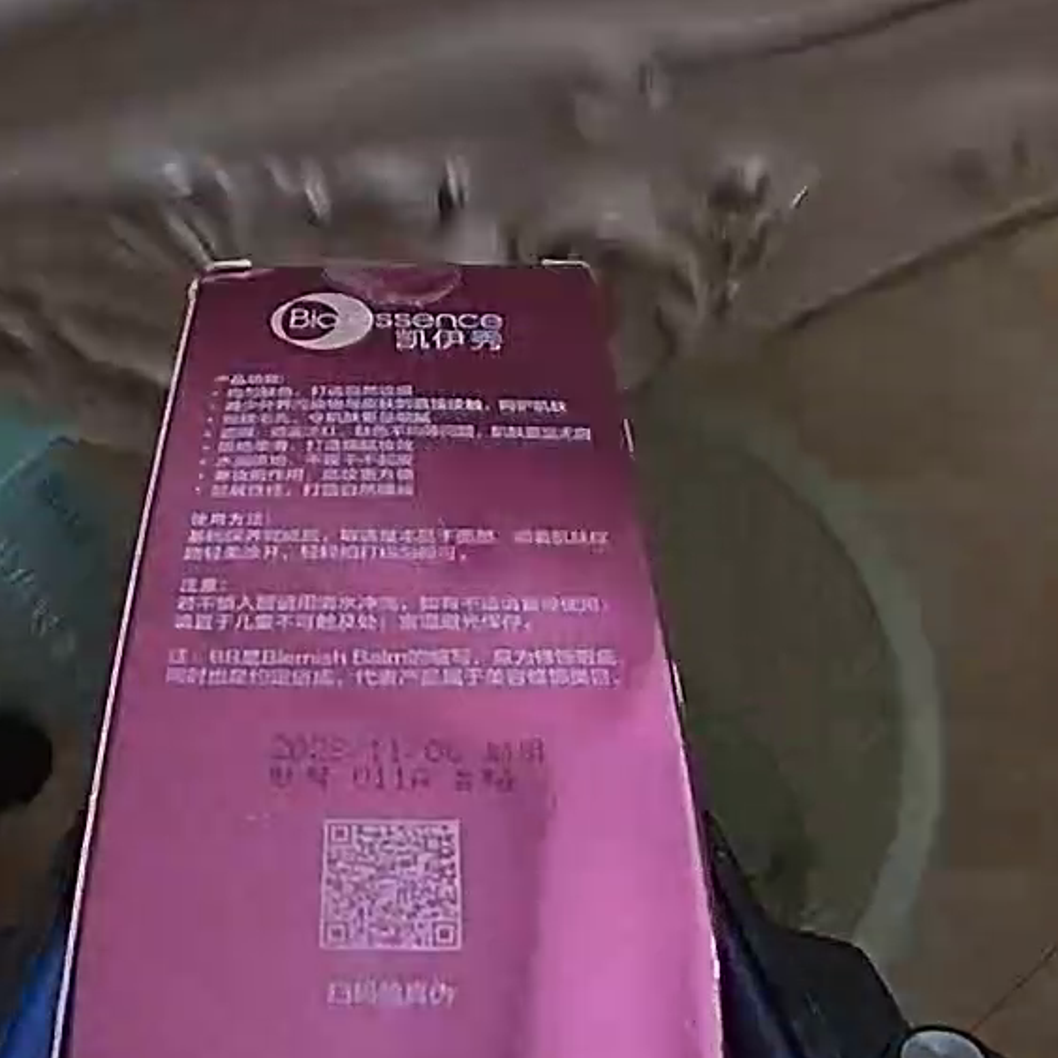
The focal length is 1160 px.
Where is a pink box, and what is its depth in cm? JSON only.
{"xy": [395, 921], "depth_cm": 9.4}
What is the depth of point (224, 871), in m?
0.10
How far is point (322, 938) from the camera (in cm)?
9.4
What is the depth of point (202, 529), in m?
0.12
